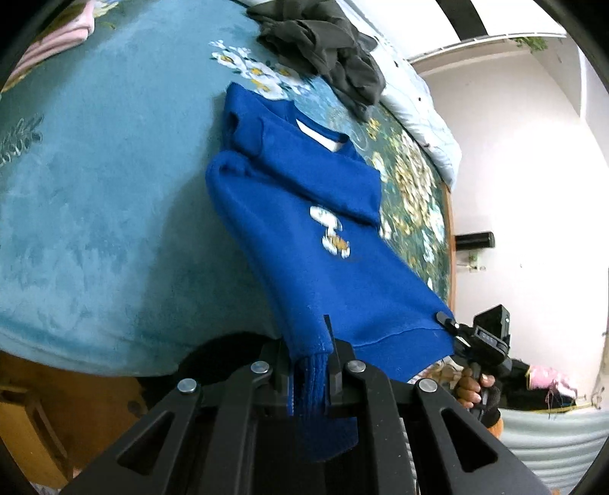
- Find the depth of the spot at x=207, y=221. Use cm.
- The camera is 26.3 centimeters from the spot at x=207, y=221.
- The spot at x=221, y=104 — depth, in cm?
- Close to 27.7 centimeters.
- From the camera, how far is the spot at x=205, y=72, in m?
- I'd estimate 0.256 meters.
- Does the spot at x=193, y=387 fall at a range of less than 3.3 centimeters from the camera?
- no
